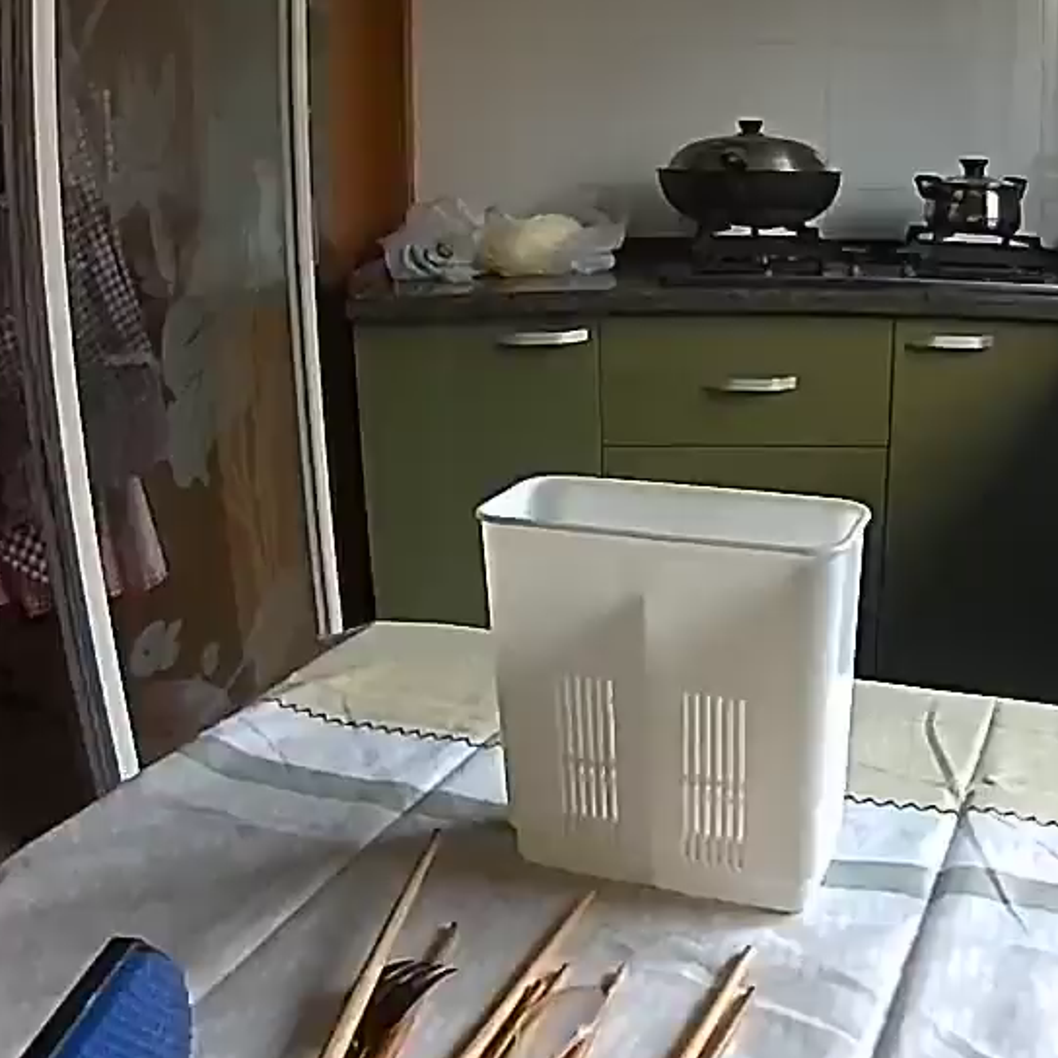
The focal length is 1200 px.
true width of the white slotted plastic holder (m): 0.140
